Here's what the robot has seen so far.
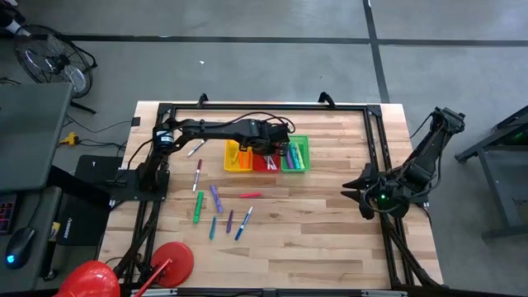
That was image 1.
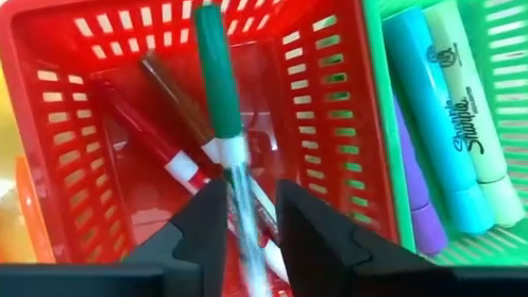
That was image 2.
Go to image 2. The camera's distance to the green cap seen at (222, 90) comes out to 4.5 in.
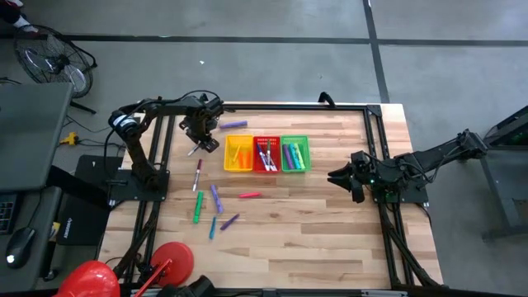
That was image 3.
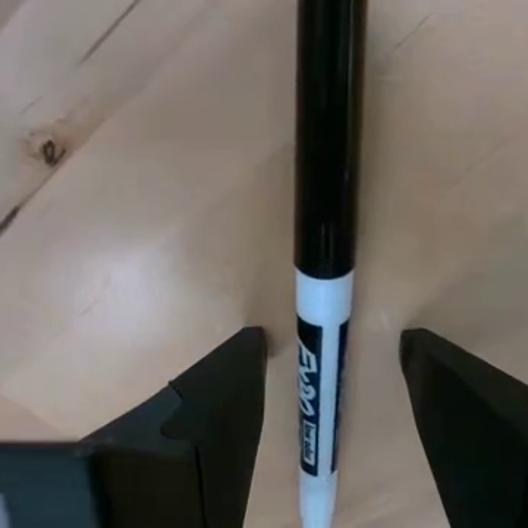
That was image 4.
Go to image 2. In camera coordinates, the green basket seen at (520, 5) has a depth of 6.3 in.
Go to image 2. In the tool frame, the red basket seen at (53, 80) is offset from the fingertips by 2.7 in to the left, 1.3 in up and 0.7 in forward.
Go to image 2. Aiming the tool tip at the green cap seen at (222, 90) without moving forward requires 0.4 in to the left and 1.2 in up.
